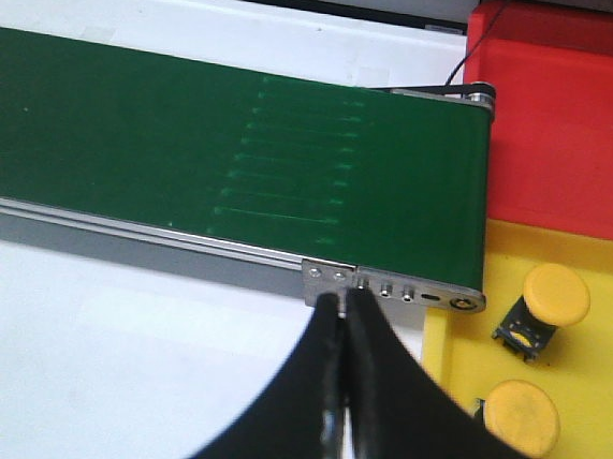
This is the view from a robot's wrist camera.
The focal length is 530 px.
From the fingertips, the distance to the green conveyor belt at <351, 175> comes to 25 cm.
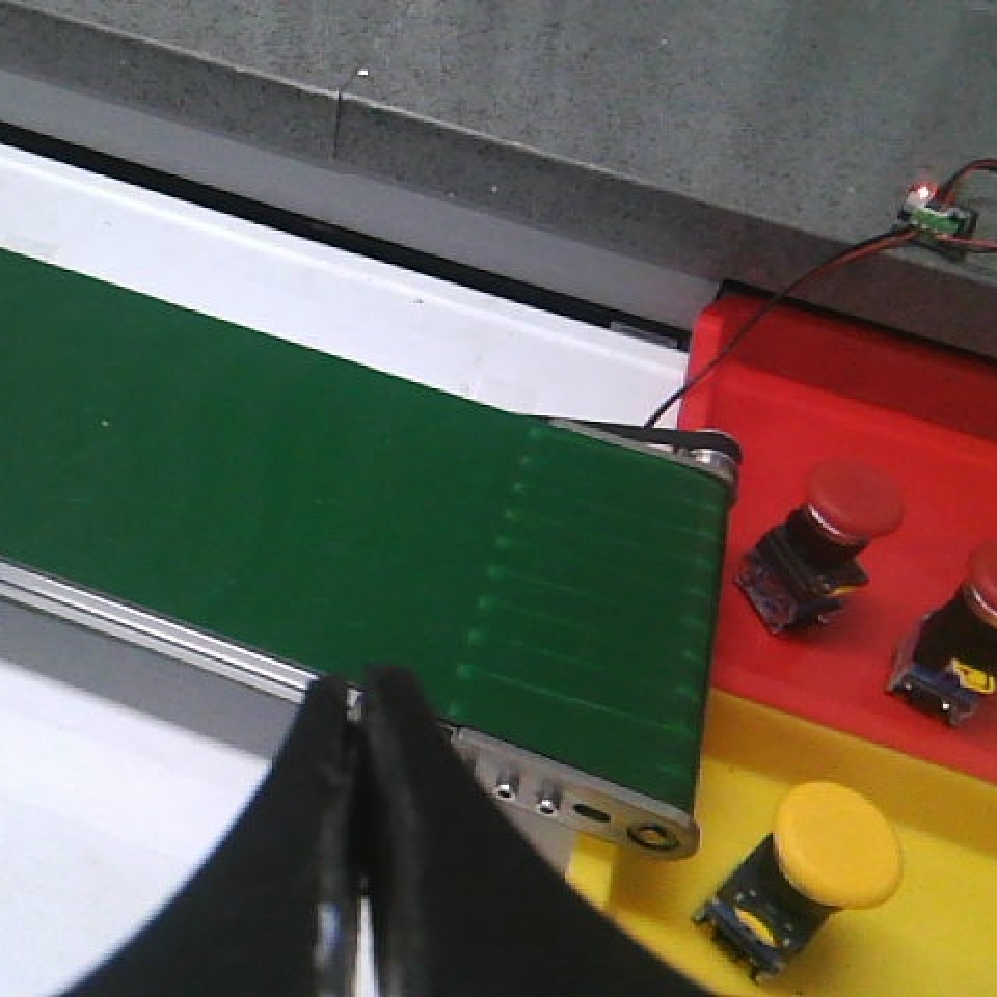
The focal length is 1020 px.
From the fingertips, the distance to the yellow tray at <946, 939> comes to 35 cm.
